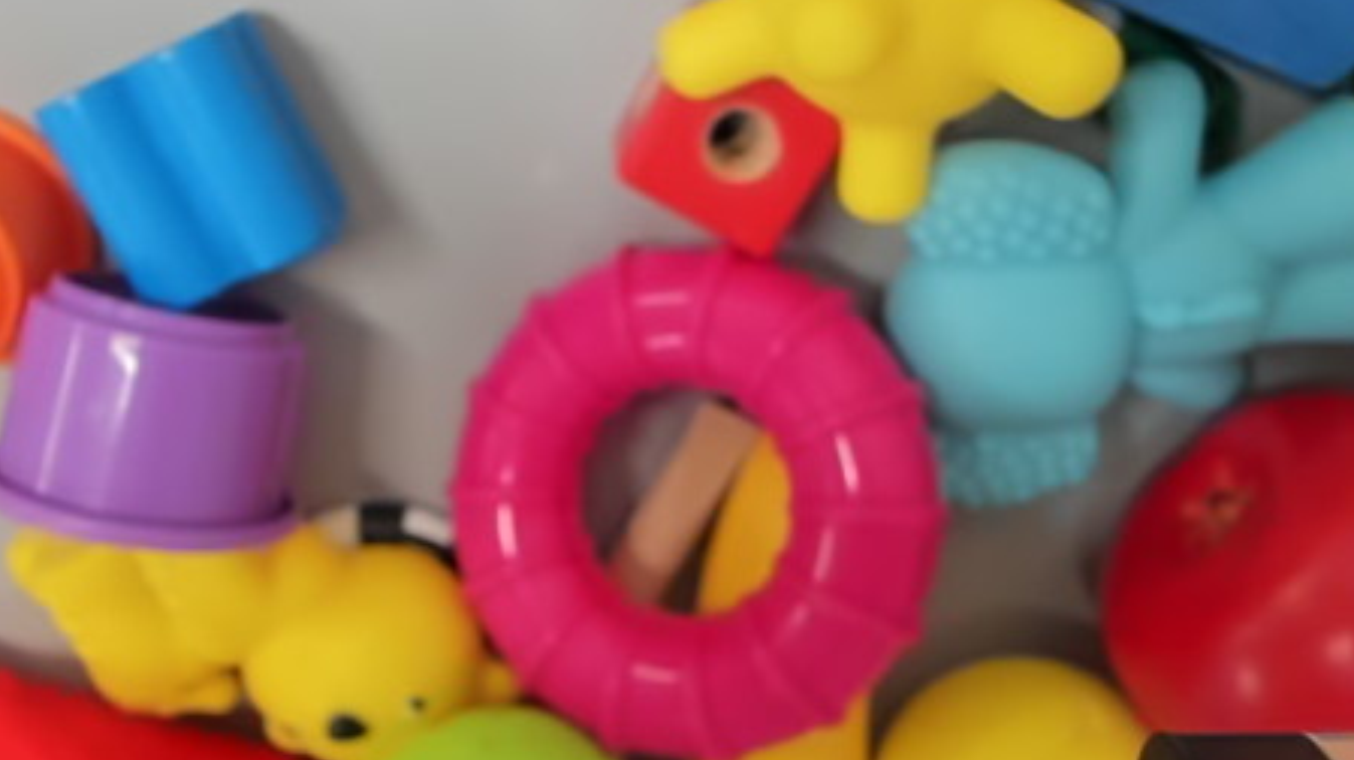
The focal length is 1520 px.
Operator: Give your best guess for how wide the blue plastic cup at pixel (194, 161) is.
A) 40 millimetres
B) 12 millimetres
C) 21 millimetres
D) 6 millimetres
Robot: A
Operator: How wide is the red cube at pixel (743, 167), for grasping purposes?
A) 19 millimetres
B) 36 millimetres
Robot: B
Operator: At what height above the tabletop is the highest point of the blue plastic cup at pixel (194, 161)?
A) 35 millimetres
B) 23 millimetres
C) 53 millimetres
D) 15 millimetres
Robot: A
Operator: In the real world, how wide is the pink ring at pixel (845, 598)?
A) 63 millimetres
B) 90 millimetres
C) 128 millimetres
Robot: B
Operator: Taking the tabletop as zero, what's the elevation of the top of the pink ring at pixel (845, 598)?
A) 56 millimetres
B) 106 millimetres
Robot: A
